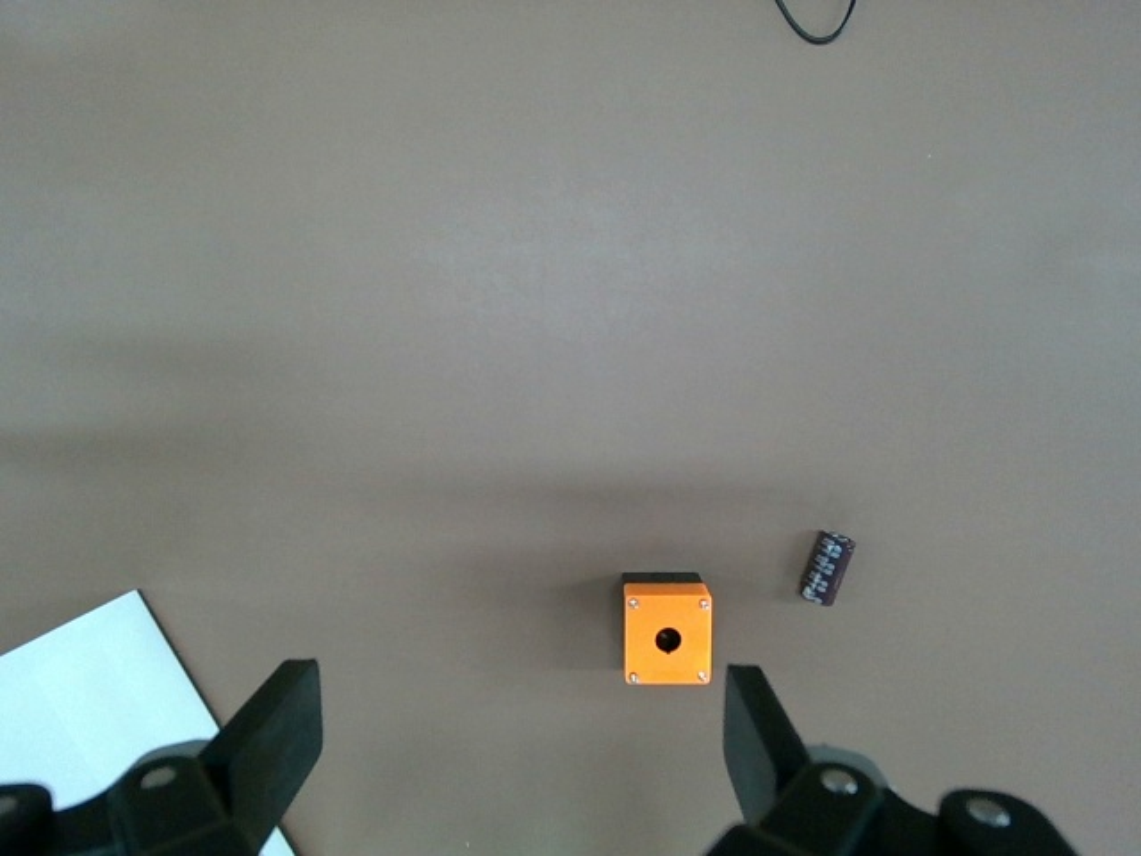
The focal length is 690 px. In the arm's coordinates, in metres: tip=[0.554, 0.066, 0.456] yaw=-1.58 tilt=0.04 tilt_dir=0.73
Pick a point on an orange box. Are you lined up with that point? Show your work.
Orange box: pixel (667, 607)
Spot straight below the gripper: (573, 454)
Error right in the picture ≈ 0.079 m
Error up in the picture ≈ -0.123 m
Picture right, in the arm's axes = (cos(yaw), sin(yaw)) = (cos(-1.58), sin(-1.58)) = (-0.009, -1.000)
Picture up, in the arm's axes = (-sin(yaw), cos(yaw)) = (1.000, -0.009)
Move = error right * picture right + error up * picture up = 0.079 * (-0.009, -1.000) + (-0.123) * (1.000, -0.009) = (-0.124, -0.078) m
Goal = tip + move = (0.554, 0.066) + (-0.124, -0.078) = (0.430, -0.012) m
Distance to move = sqrt((-0.124)^2 + (-0.078)^2) = 0.146 m
Lined up (within 0.02 m)? 0.146 >= 0.02, so no
